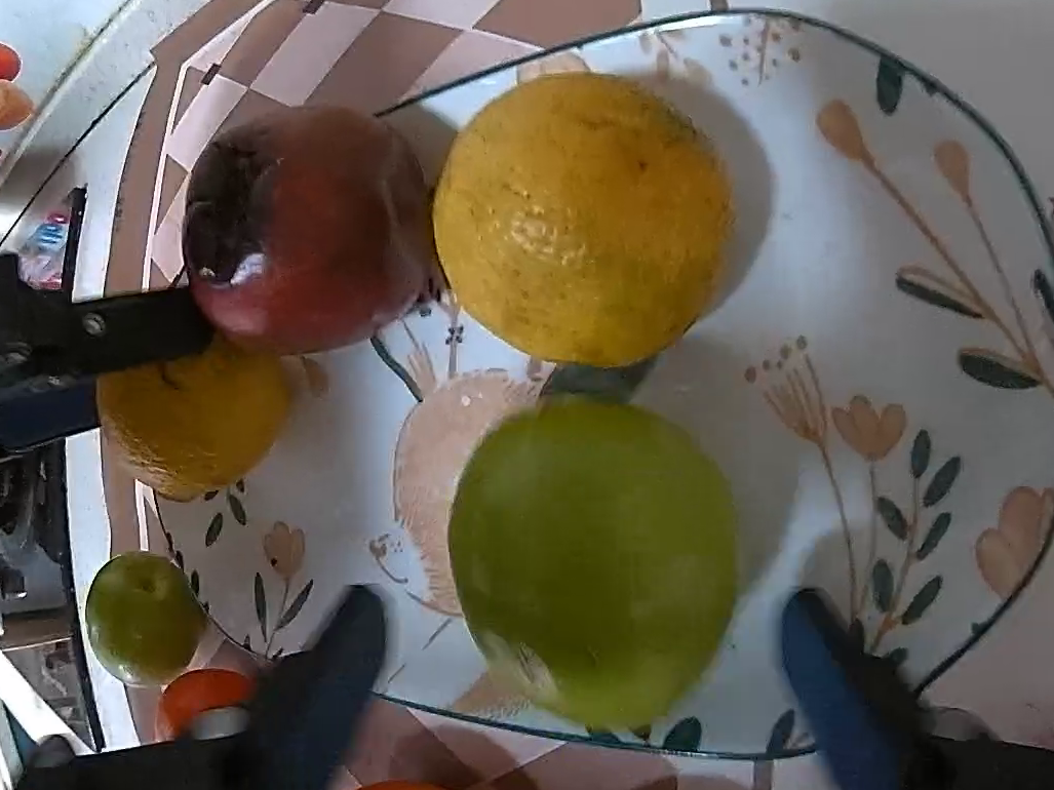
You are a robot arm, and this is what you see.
**If a card slides sideways across the lens and the small green fruit at (140, 618) is still visible after the brownish-red pomegranate is hidden, which side did the card come from, left or right?**
right

**With x counting up from the image's left edge, would assigning the brownish-red pomegranate's x to the small green fruit at (140, 618) by mistake give an x that is too small or too large?**
too large

